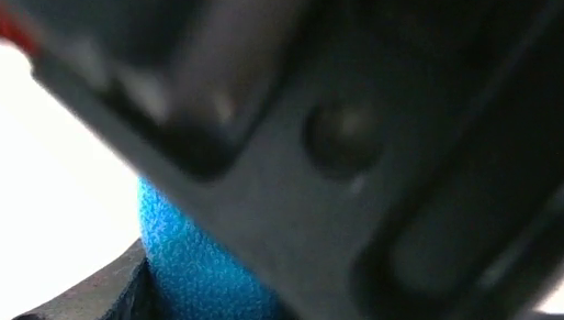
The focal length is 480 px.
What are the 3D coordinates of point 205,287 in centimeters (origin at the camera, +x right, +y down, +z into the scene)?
(-1.6, 2.7, 9.9)

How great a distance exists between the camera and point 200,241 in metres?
0.097

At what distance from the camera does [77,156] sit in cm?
13.5

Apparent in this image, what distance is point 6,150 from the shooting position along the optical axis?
0.130 metres

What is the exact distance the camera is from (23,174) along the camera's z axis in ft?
0.437

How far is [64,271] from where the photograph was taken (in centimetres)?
14.5

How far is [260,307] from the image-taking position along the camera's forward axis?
0.102 m

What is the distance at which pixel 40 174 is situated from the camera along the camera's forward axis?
0.134 m

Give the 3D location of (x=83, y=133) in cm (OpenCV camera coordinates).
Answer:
(-5.7, -0.8, 13.3)

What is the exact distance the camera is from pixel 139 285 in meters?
0.094

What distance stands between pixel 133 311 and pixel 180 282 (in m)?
0.014

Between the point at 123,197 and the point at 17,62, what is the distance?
4.8 centimetres

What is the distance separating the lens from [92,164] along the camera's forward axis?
13.6 centimetres

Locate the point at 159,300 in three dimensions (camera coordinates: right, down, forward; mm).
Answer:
(-27, 31, 102)
